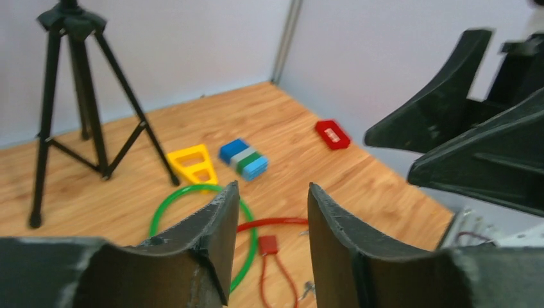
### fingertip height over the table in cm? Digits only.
34.6

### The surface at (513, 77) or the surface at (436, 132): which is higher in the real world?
surface at (513, 77)

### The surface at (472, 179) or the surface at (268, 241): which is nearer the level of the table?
surface at (268, 241)

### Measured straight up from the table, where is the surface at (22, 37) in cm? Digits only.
19.3

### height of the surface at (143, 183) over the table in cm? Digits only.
0.0

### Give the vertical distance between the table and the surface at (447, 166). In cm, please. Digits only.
37.7

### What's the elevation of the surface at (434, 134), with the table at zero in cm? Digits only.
35.4

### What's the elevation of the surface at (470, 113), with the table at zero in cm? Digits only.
37.8

